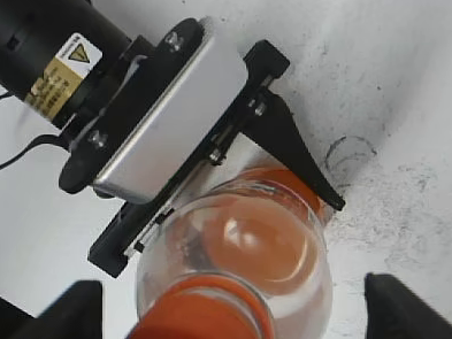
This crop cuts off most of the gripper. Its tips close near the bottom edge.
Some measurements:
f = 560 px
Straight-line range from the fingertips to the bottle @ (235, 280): 1cm.
